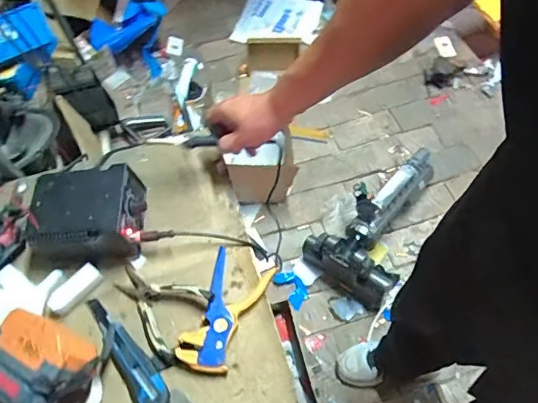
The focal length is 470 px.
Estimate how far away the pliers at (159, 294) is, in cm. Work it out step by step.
Edges: (124, 265), (206, 307)
Actual size across the line of sight ≈ 12.8 cm
Apparent size = √((206 − 124)² + (307 − 265)²) = 92 px
Depth = focal length × actual size ÷ apparent size = 470 × 12.8 ÷ 92 = 65.4 cm
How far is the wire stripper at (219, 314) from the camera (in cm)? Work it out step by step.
Edges: (225, 248), (176, 357)
Actual size across the line of sight ≈ 16.5 cm
Apparent size = √((225 − 176)² + (357 − 248)²) = 120 px
Depth = focal length × actual size ÷ apparent size = 470 × 16.5 ÷ 120 = 64.6 cm
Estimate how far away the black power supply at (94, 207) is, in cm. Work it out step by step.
Edges: (29, 208), (147, 208)
Actual size across the line of sight ≈ 17.0 cm
Apparent size = 147 − 29 = 118 px
Depth = focal length × actual size ÷ apparent size = 470 × 17.0 ÷ 118 = 67.7 cm
